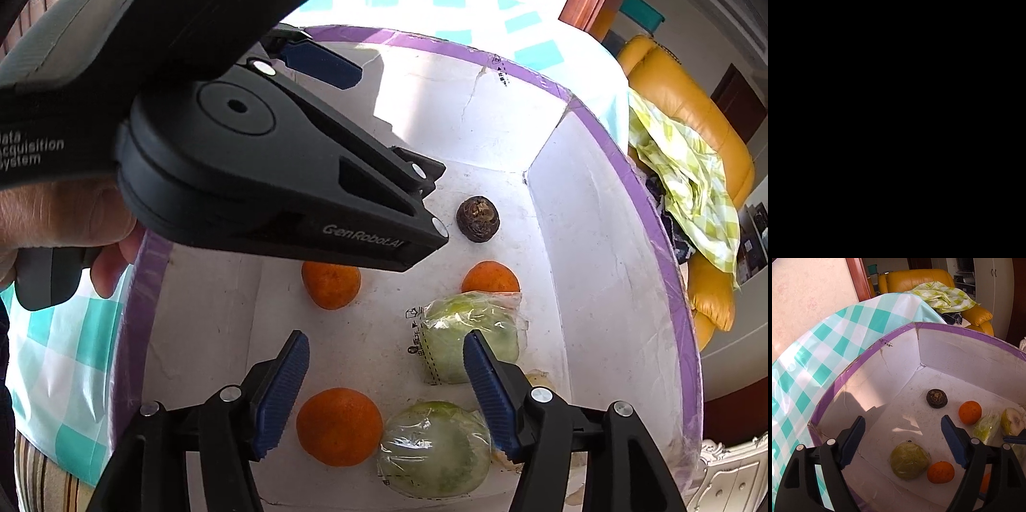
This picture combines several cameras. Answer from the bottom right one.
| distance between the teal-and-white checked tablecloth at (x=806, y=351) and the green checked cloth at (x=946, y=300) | 98 cm |
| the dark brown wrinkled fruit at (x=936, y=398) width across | 4 cm |
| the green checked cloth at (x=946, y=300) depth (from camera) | 73 cm |
